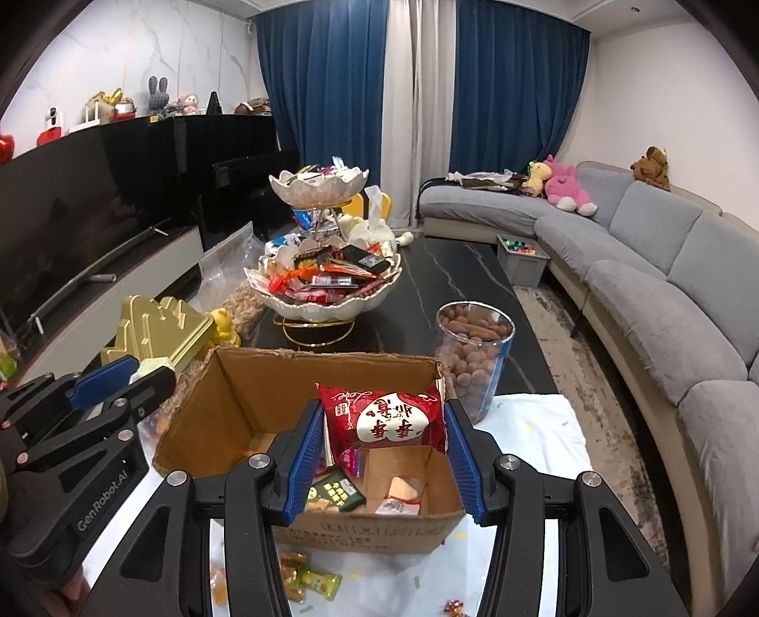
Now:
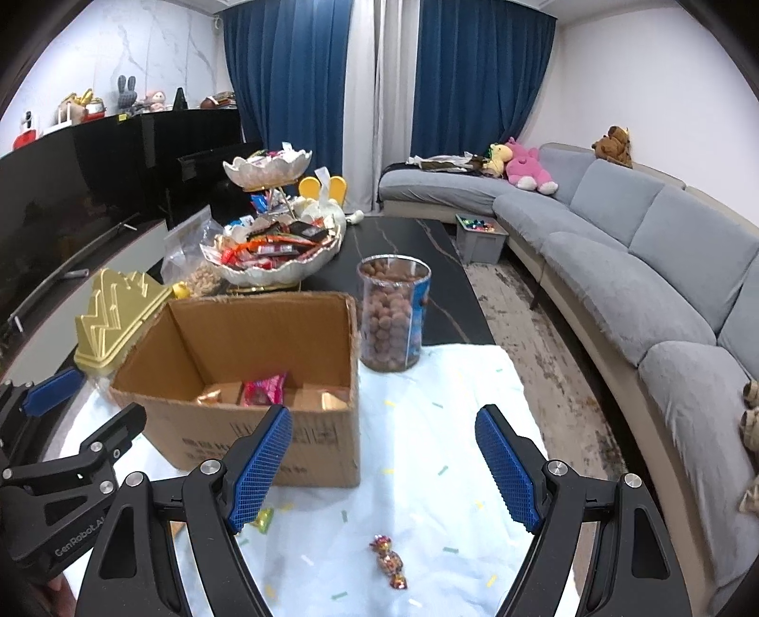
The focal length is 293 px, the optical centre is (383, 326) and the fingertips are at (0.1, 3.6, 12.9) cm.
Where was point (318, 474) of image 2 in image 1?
[399, 549]
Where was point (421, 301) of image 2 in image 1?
[504, 359]
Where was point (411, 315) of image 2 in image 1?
[492, 373]
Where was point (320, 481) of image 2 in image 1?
[397, 551]
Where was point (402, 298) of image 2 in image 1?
[482, 353]
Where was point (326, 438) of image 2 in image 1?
[429, 532]
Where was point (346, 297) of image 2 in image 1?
[437, 363]
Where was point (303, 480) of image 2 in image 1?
[379, 551]
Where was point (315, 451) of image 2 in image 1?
[412, 539]
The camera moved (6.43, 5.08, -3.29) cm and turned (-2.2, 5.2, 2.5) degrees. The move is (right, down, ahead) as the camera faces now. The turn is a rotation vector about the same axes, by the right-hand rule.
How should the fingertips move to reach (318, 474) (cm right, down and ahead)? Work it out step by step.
Same point in image 1: (399, 549)
Lens distortion: too large to triangulate
Depth by eye ≈ 24.7 cm
Right of the camera ≈ -6.2 cm
Down from the camera ≈ 14.0 cm
From the fingertips = (right, down, depth) - fingertips = (-6.2, 14.0, 24.7) - (0.1, 3.6, 12.9) = (-6.3, 10.4, 11.8) cm
Is that point where the fingertips would close? no
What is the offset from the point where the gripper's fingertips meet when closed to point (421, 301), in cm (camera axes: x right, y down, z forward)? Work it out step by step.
Same point in image 1: (504, 359)
Lens distortion: too large to triangulate
Depth by eye ≈ 36.7 cm
Right of the camera = (x - centre x) · depth / focal length = (421 - 383) · 36.7 / 293 = 4.8 cm
Down from the camera = (y - centre y) · depth / focal length = (301 - 326) · 36.7 / 293 = -3.1 cm
From the fingertips = (right, down, depth) - fingertips = (4.8, -3.1, 36.7) - (0.1, 3.6, 12.9) = (4.7, -6.7, 23.8) cm
Is that point where the fingertips would close? no
